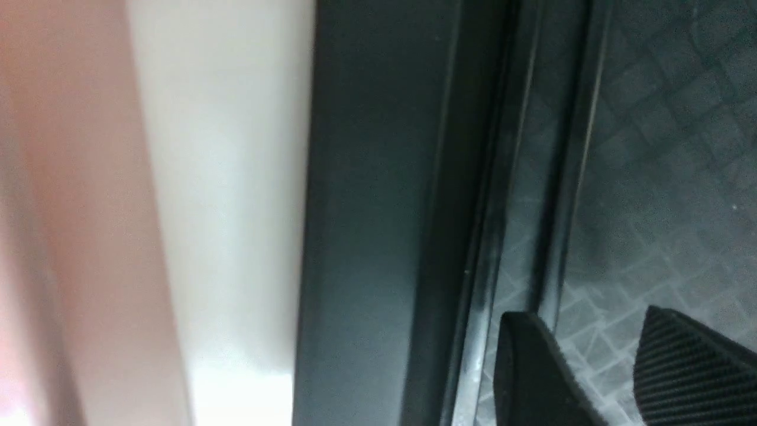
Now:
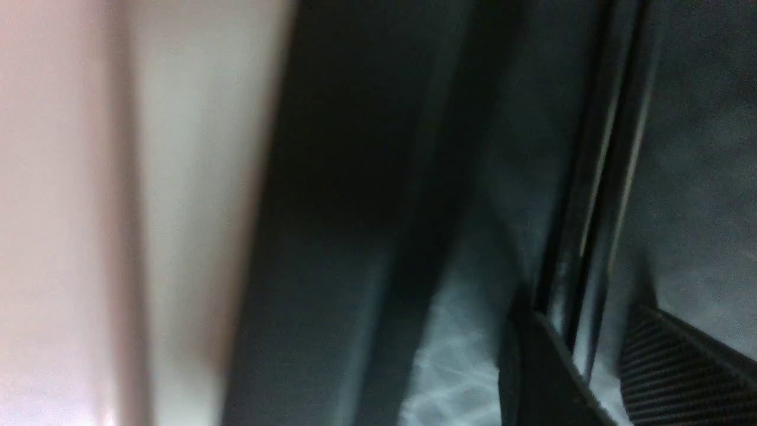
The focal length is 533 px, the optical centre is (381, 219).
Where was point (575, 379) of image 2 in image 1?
on the gripper
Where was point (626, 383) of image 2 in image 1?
on the gripper
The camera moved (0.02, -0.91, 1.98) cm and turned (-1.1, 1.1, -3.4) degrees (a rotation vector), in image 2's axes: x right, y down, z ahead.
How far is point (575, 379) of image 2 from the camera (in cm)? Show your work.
In image 1: it moves with the camera, so can't triangulate
Depth ≈ 8.6 cm
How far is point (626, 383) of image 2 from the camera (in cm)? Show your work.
In image 1: it moves with the camera, so can't triangulate
Depth ≈ 11.9 cm
